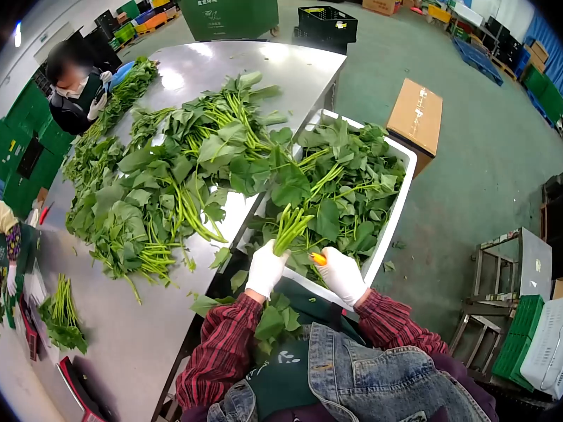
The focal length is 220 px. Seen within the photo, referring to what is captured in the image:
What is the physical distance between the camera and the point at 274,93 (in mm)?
641

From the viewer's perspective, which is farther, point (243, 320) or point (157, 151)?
point (157, 151)

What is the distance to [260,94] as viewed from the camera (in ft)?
2.082

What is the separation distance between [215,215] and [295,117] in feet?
1.188

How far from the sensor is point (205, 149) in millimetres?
461

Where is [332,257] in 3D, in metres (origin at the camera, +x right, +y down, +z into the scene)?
(0.099, 0.090, 0.401)

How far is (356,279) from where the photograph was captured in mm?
386

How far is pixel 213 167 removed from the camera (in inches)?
19.64

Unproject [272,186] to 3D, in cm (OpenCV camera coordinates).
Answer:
(-2.6, -6.9, 61.3)

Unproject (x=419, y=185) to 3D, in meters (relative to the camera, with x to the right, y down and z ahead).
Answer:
(0.904, -0.180, 1.207)

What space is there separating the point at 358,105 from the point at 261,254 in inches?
60.14

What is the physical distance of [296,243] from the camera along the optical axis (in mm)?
648

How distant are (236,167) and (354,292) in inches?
14.52

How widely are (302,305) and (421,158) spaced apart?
911mm

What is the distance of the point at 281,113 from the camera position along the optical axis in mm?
609

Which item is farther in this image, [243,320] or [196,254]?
[196,254]

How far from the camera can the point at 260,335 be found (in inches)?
12.62

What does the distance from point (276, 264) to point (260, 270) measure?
0.033m

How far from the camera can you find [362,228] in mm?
630

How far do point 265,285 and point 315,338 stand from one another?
145 mm
